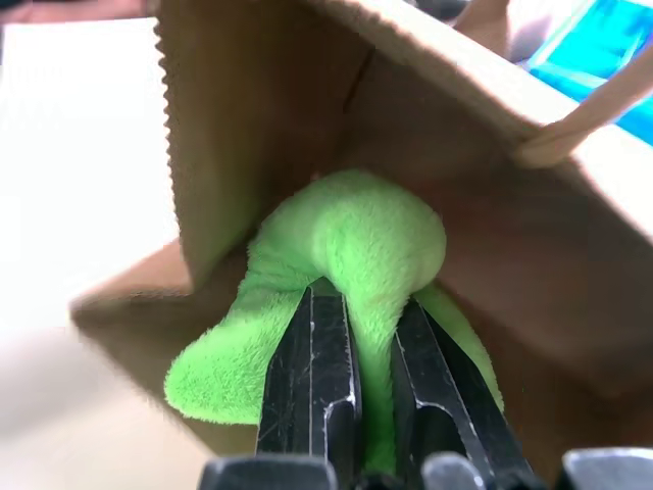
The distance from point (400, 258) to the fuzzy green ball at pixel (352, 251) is 9 millimetres.
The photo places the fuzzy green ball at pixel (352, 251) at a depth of 78 millimetres.
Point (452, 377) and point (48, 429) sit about 194 millimetres from each other.
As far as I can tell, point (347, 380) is 61 millimetres from the camera.
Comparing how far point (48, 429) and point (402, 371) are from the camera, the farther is point (48, 429).
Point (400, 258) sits 77 millimetres from the camera.
